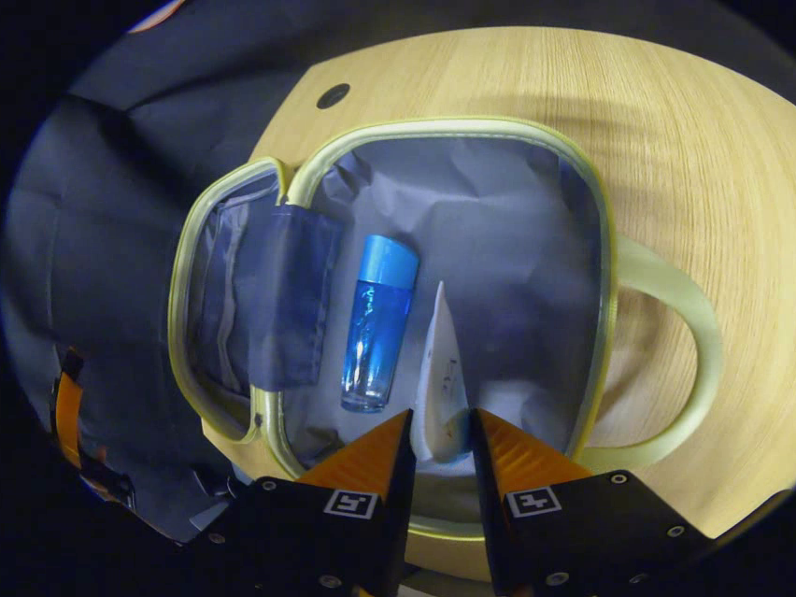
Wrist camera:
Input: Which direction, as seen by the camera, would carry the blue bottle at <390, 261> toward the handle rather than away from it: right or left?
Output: right
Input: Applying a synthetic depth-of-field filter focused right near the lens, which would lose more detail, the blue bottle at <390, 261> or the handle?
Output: the blue bottle
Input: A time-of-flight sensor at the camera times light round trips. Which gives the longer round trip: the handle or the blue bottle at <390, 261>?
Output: the blue bottle
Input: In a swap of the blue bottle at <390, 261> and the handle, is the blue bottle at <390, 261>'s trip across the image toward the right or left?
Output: right
